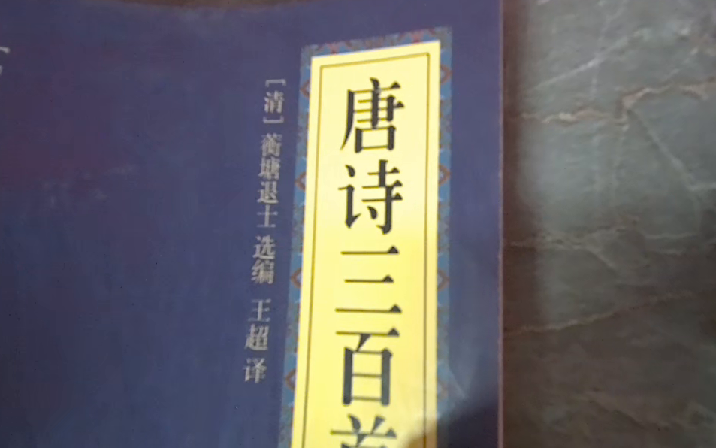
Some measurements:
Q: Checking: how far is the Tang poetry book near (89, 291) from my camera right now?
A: The Tang poetry book near (89, 291) sits about 0.129 m away.
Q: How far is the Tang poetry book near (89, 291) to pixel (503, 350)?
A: That's roughly 0.095 m.
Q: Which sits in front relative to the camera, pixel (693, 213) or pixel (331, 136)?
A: I'd say pixel (693, 213).
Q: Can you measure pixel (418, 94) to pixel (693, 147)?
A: Somewhere around 0.058 m.
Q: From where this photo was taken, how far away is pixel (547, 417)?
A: I'd estimate 0.099 m.
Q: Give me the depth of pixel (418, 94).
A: I'd estimate 0.110 m.
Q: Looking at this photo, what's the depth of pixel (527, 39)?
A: Approximately 0.109 m.
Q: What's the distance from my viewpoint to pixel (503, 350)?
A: Approximately 0.104 m.
